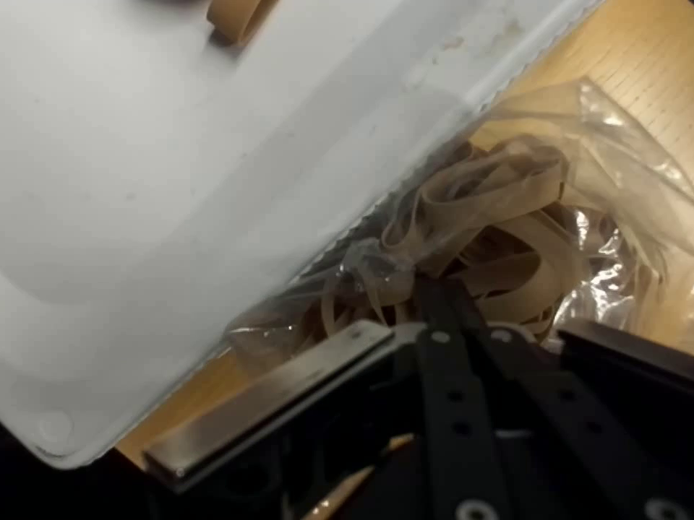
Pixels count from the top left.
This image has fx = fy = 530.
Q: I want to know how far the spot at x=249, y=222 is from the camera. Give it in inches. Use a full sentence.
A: The depth of the spot at x=249, y=222 is 7.4 inches.
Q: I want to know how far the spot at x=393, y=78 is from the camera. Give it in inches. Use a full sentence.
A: The depth of the spot at x=393, y=78 is 7.1 inches.
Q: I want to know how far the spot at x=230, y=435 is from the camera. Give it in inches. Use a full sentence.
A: The depth of the spot at x=230, y=435 is 3.7 inches.
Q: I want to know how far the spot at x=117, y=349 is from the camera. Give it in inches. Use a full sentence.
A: The depth of the spot at x=117, y=349 is 7.6 inches.
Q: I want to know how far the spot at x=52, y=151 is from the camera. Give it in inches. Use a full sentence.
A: The depth of the spot at x=52, y=151 is 7.8 inches.
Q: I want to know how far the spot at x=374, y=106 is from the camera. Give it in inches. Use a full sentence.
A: The depth of the spot at x=374, y=106 is 7.1 inches.
